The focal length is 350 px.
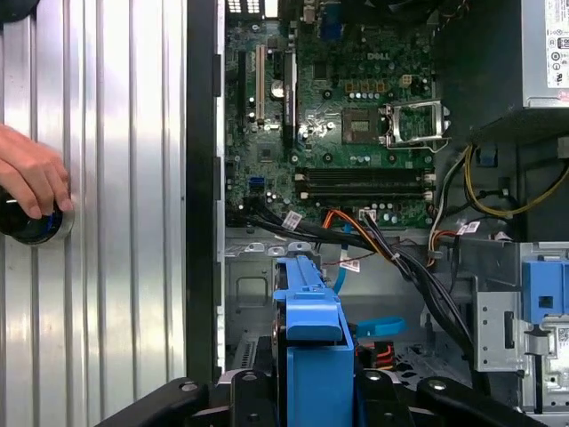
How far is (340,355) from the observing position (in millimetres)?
111

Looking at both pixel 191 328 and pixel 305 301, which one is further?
pixel 191 328

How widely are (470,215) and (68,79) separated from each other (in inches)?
20.07

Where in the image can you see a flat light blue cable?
(378,328)

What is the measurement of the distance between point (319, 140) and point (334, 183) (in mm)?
56

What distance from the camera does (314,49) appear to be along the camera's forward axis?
1.356 ft

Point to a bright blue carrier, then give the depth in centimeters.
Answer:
[311,342], 11.2 centimeters

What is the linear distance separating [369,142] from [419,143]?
57mm

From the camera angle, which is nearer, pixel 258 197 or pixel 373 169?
pixel 258 197

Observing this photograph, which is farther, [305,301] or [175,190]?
[175,190]

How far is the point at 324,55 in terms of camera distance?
41.3cm

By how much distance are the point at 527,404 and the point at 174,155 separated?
1.369 ft

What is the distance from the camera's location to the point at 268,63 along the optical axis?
40.8cm

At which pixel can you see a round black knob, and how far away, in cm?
(31,223), 37.5 cm

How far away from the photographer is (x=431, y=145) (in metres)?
0.397

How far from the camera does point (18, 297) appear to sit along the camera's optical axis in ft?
1.371

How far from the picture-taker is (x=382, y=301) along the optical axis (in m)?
0.425

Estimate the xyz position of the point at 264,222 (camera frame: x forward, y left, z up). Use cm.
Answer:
(35.3, 1.8, -0.5)

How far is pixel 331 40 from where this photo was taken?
0.413m

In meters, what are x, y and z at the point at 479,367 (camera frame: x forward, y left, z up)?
(0.264, -0.149, -0.114)
